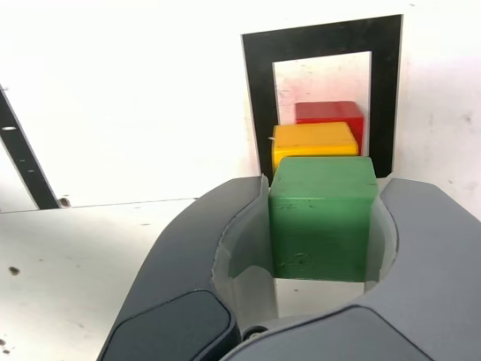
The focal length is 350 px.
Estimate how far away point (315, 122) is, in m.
0.200
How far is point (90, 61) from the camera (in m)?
0.224
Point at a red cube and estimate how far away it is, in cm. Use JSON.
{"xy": [317, 112], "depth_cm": 21.0}
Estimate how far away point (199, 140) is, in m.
0.249
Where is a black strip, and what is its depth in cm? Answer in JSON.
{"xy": [40, 184], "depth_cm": 27.3}
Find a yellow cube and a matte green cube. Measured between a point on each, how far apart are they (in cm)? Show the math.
Yellow cube: pixel (328, 139), depth ≈ 17.5 cm
Matte green cube: pixel (322, 203), depth ≈ 11.7 cm
Difference in the image plane ≈ 3.6 cm
Depth difference = 17.5 − 11.7 = 5.8 cm
Straight-line distance = √(difference in the image plane² + depth difference²) = √(3.6² + 5.8²) = 6.8 cm
